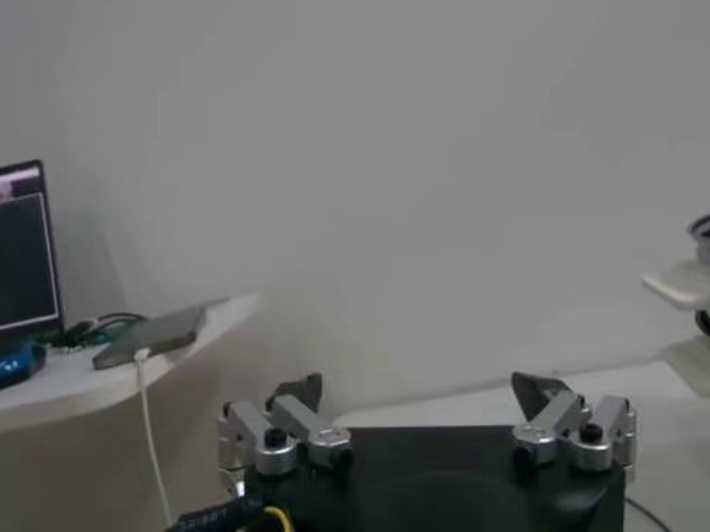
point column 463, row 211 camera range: 656 millimetres
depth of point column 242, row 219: 732 millimetres
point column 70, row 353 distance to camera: 528 millimetres
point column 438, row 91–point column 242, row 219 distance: 341 millimetres
